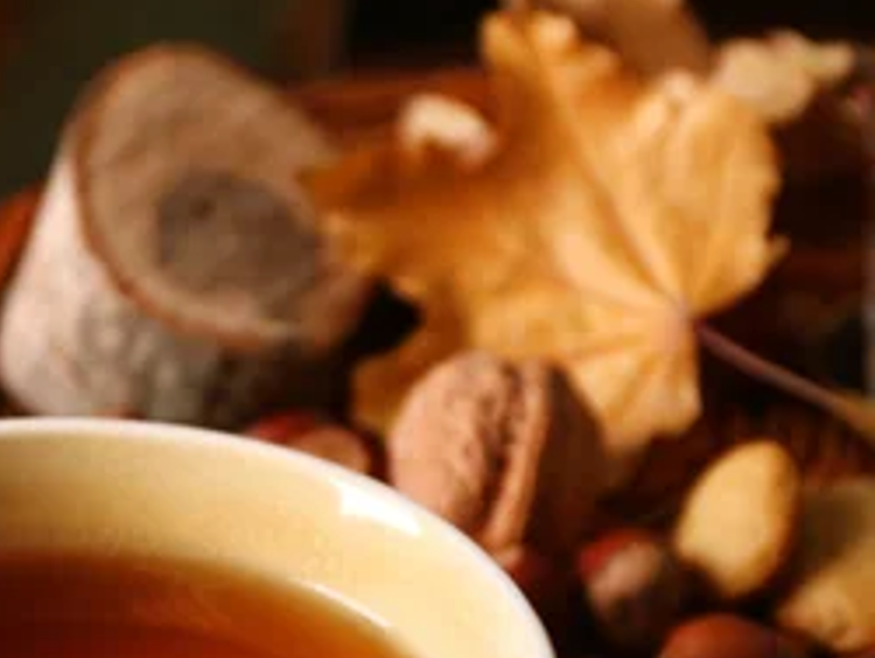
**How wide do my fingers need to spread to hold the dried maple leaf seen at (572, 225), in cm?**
Around 7.8 cm, I'd say.

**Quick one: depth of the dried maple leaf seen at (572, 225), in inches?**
23.9 in from the camera.

